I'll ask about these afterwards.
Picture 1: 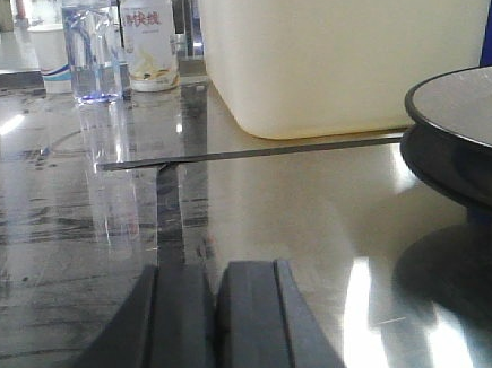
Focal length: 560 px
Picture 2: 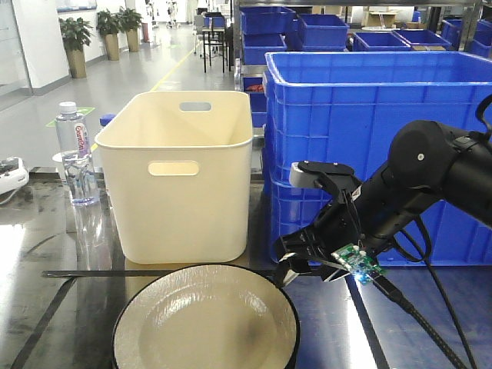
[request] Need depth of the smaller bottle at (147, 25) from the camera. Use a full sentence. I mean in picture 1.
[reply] The z-distance from the camera to the smaller bottle at (147, 25) is 26.2 in.
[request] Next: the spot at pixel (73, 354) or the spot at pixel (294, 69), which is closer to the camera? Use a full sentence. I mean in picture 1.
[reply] Between the spot at pixel (73, 354) and the spot at pixel (294, 69), the one more in the foreground is the spot at pixel (73, 354).
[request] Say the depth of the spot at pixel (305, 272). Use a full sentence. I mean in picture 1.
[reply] As far as I can tell, the spot at pixel (305, 272) is 12.2 in from the camera.
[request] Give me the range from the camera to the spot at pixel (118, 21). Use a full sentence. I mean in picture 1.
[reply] The spot at pixel (118, 21) sits 26.1 in from the camera.
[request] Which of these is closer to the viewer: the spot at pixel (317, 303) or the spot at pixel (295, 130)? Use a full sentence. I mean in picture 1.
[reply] Comparing how far the spot at pixel (317, 303) and the spot at pixel (295, 130) are from the camera, the nearer is the spot at pixel (317, 303).
